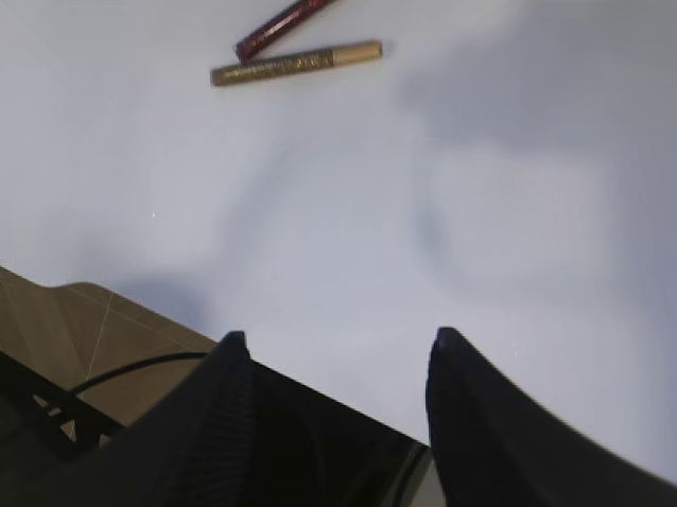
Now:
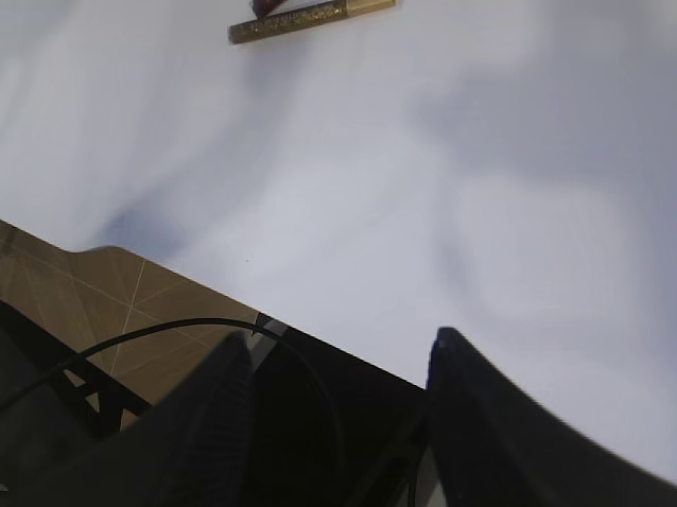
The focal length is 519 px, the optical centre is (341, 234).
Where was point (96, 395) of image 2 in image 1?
[71, 423]
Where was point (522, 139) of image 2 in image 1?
[506, 202]
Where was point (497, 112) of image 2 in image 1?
[482, 174]
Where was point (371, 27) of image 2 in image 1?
[358, 77]
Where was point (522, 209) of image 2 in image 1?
[504, 271]
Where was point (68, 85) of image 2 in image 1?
[41, 113]
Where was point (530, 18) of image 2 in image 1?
[517, 81]
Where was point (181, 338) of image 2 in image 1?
[159, 336]
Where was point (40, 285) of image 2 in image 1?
[13, 279]
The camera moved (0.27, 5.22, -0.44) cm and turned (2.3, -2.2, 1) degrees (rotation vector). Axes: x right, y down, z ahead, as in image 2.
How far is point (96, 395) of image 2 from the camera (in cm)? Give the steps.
Match in image 1: (71, 423)
Lens distortion: small
Corrected for the turn = (71, 423) rotated by (-2.3, 2.2, -1) degrees = (95, 448)
Disparity in y = 448 − 395 = 53 px
Pixels from centre = 448 − 234 = 214 px
Depth = (focal length × move down − pixels from centre × move ahead) / disparity = (519 × 5.22 − 214 × (-0.44)) / 53 = (2709.18 − (-94.16)) / 53 = 2803.34 / 53 = 52.9 cm
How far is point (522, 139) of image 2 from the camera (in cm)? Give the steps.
Match in image 1: (506, 202)
Lens distortion: small
Corrected for the turn = (506, 202) rotated by (-2.3, 2.2, -1) degrees = (527, 220)
Disparity in y = 220 − 139 = 81 px
Pixels from centre = 220 − 234 = -14 px
Depth = (focal length × move down − pixels from centre × move ahead) / disparity = (519 × 5.22 − (-14) × (-0.44)) / 81 = (2709.18 − 6.16) / 81 = 2703.02 / 81 = 33.4 cm
